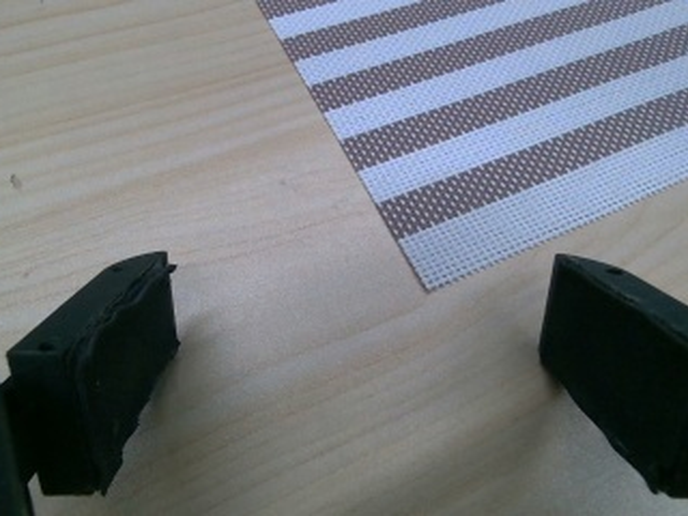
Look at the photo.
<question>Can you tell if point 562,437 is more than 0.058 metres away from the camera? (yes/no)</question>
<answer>Yes.</answer>
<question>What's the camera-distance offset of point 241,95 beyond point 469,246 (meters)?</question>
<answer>0.021</answer>
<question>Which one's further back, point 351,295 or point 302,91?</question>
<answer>point 302,91</answer>
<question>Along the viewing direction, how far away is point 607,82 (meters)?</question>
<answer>0.145</answer>
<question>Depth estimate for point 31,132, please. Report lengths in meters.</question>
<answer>0.127</answer>
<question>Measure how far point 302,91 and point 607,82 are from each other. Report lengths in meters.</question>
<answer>0.093</answer>
